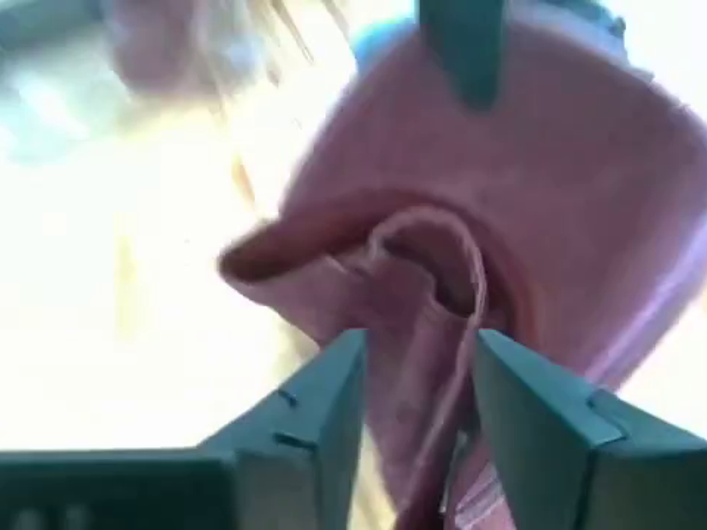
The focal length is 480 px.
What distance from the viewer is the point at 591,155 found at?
6.39 inches

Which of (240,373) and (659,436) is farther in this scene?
(240,373)

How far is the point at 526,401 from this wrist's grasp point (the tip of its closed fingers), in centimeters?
3.5

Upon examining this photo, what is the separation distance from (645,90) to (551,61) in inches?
1.25

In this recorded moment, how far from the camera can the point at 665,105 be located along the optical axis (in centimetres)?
14.7

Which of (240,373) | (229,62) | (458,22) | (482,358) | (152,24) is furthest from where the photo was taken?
(229,62)

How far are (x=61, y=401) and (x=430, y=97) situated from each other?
297 mm

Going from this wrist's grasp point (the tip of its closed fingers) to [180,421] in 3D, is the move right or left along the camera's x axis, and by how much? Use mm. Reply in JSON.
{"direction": "left", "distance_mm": 122}

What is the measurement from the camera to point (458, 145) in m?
0.18

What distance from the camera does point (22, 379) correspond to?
0.33 meters

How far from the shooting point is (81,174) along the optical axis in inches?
15.89

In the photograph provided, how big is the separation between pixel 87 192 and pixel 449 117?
329 mm

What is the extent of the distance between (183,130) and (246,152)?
2.60 inches

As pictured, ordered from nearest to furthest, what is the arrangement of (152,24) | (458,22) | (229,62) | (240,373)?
(458,22) → (240,373) → (152,24) → (229,62)

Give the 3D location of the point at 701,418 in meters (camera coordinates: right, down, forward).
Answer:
(0.187, 0.083, 0.242)

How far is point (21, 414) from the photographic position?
316mm

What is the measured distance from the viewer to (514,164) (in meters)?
0.18

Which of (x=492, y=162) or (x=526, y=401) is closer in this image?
(x=526, y=401)

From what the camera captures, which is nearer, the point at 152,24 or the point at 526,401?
the point at 526,401

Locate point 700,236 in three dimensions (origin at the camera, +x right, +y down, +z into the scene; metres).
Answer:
(0.108, -0.009, 0.141)

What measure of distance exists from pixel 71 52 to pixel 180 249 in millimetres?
277

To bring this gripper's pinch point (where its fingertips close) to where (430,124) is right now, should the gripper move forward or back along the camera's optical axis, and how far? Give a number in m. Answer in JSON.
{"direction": "forward", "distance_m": 0.073}

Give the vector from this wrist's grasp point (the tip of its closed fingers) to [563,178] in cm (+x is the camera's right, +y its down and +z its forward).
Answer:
(5.9, -5.0, 6.1)

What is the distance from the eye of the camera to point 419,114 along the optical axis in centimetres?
18.1

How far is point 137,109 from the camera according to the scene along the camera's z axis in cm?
42.7

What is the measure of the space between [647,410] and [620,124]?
0.567 feet

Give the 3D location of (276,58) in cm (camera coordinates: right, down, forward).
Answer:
(-6.8, -18.4, 42.8)
